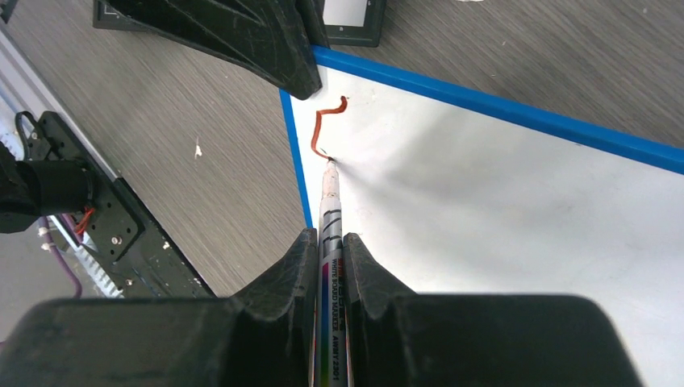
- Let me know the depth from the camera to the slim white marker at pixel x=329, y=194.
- 15.7 cm.
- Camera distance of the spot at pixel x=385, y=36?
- 29.7 cm.
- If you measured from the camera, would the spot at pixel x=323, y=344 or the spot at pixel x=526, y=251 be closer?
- The spot at pixel x=323, y=344.
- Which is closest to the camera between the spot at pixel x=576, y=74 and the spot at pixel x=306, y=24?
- The spot at pixel x=306, y=24.
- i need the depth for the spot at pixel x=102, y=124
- 41.2 cm.
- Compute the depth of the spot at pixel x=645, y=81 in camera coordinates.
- 24.3 cm.
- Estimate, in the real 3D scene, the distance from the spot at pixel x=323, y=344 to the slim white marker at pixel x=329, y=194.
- 7.1 cm.
